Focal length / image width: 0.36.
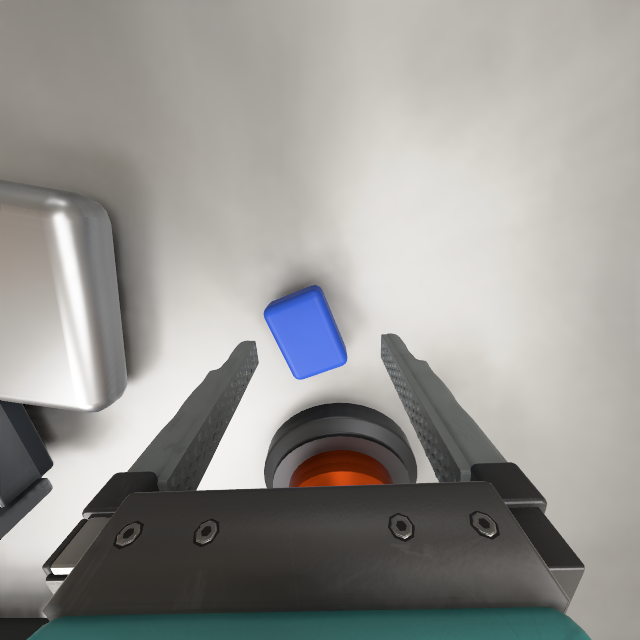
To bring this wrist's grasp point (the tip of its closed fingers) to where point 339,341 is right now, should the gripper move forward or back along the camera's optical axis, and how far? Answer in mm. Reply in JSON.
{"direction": "forward", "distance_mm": 37}

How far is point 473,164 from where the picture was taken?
0.606 feet

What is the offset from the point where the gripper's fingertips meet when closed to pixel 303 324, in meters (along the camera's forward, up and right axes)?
(0.030, 0.016, -0.012)

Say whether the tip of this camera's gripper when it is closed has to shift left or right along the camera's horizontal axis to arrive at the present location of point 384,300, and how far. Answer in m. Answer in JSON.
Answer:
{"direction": "right", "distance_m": 0.057}

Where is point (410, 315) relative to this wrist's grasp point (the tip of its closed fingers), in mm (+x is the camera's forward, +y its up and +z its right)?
(57, 23, 81)

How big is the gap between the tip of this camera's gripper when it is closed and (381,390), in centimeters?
11.6

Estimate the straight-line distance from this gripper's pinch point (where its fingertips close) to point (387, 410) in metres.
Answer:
0.136

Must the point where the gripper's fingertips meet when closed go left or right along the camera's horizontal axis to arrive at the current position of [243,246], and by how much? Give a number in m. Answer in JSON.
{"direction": "left", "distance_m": 0.062}

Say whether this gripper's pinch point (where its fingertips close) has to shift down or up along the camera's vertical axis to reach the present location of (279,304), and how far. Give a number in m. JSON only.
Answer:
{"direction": "up", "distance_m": 0.031}

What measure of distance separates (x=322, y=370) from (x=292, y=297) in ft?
0.215

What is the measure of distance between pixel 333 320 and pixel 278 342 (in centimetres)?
4.8

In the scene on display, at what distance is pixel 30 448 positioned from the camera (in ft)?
0.824

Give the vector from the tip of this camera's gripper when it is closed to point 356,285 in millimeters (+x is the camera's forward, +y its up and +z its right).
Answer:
(49, 48, 32)

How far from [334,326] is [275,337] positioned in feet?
0.157

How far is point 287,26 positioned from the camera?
0.161m

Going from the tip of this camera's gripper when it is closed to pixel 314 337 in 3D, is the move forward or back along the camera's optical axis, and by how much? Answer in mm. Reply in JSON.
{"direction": "forward", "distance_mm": 33}

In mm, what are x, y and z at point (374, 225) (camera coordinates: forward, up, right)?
(200, 74, 43)

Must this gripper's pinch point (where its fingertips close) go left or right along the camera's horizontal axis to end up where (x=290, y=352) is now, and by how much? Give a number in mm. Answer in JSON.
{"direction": "left", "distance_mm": 23}

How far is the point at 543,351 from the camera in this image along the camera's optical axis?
23.4 centimetres

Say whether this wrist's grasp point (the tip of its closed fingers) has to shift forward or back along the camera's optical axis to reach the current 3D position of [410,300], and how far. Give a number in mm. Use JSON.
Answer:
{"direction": "forward", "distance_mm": 52}
